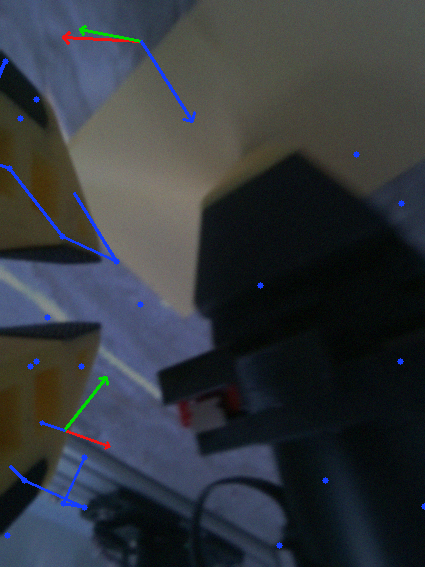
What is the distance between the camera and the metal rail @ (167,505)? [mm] 339
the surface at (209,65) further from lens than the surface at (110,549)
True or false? False.
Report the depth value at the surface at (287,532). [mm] 92
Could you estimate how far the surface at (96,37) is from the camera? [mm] 120
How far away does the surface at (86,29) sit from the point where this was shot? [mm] 119
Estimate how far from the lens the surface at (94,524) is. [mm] 358
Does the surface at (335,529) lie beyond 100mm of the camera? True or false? False.
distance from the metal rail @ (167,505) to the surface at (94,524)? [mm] 88
